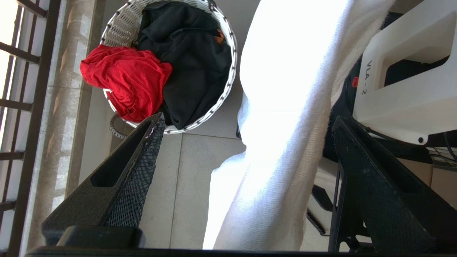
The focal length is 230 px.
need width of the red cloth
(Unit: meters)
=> 0.231 metres
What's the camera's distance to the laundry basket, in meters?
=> 0.624 metres
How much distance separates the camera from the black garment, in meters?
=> 0.631 metres
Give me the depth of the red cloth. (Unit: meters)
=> 0.577 metres
